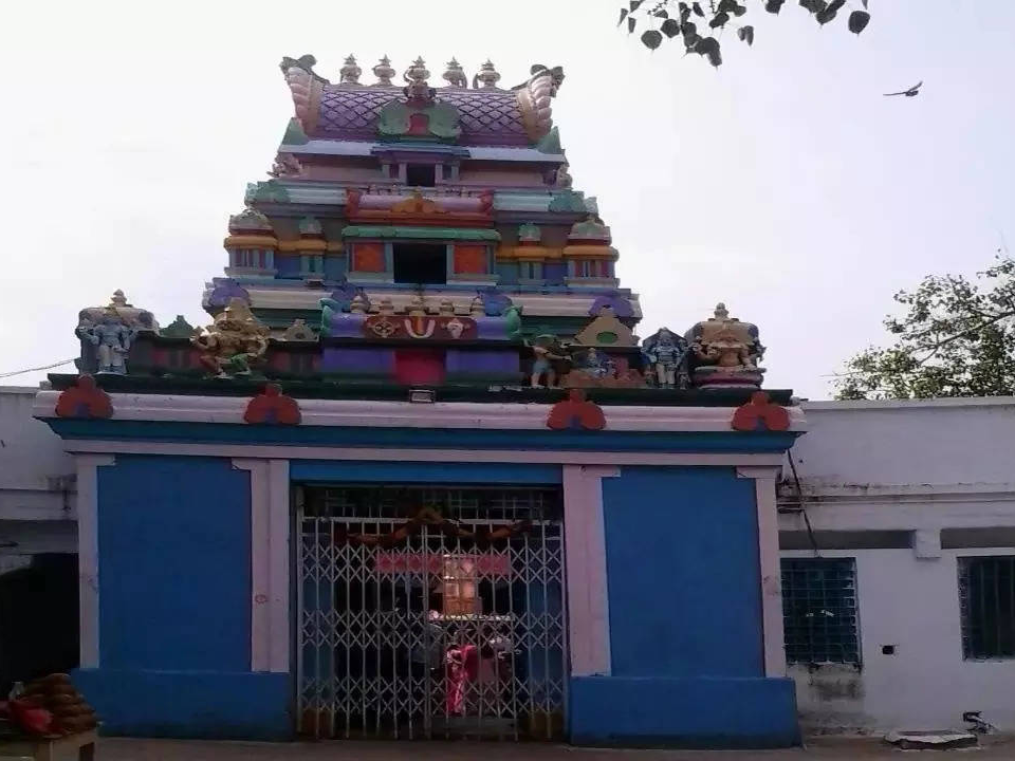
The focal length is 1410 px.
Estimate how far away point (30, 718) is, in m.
7.21
